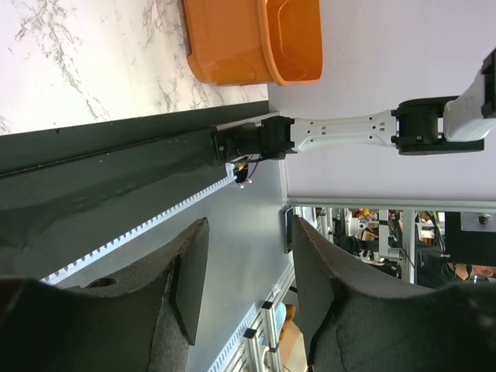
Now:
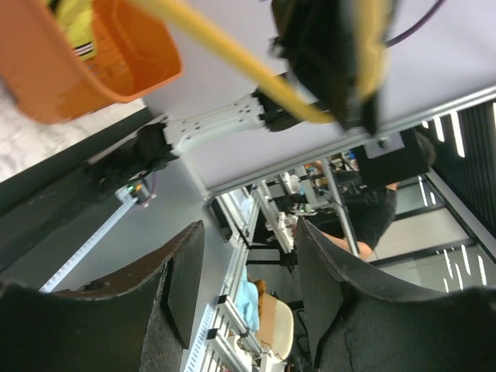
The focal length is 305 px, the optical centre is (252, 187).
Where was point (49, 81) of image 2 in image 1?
[230, 44]
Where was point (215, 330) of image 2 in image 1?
[253, 331]
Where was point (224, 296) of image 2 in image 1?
[269, 303]
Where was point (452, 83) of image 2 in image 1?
out of view
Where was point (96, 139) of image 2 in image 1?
[227, 110]
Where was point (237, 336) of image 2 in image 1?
[267, 348]
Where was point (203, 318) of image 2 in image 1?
[246, 315]
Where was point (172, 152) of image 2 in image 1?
[293, 149]
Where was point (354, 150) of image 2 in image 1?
[449, 215]
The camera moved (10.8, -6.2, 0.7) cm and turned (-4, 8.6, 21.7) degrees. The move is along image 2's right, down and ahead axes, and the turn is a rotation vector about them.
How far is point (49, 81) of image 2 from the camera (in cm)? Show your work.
Same point in image 1: (230, 44)
Lens distortion: small
Corrected for the turn = (230, 44) rotated by (4, -8.6, -21.7) degrees = (123, 41)
Disparity in x = 123 − 49 = 74 px
Pixels from centre = 123 − 252 = -129 px
Depth = (focal length × move right − pixels from centre × move ahead) / disparity = (305 × 10.8 − (-129) × 0.7) / 74 = (3294 − (-90.3)) / 74 = 3384.3 / 74 = 45.7 cm
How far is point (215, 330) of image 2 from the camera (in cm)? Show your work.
Same point in image 1: (253, 331)
Lens distortion: small
Corrected for the turn = (253, 331) rotated by (4, -8.6, -21.7) degrees = (257, 304)
Disparity in x = 257 − 215 = 42 px
Pixels from centre = 257 − 252 = 5 px
Depth = (focal length × move right − pixels from centre × move ahead) / disparity = (305 × 10.8 − 5 × 0.7) / 42 = (3294 − 3.5) / 42 = 3290.5 / 42 = 78.3 cm
